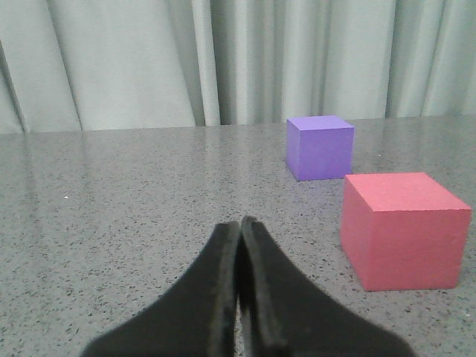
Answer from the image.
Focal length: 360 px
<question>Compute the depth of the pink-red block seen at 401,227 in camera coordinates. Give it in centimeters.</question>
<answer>about 22.4 cm</answer>
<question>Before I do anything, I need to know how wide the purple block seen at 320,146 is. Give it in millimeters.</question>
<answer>about 81 mm</answer>
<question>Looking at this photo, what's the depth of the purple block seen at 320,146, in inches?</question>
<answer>about 15.7 in</answer>
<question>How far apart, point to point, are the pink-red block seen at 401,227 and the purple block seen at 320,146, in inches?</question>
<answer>about 7.3 in</answer>
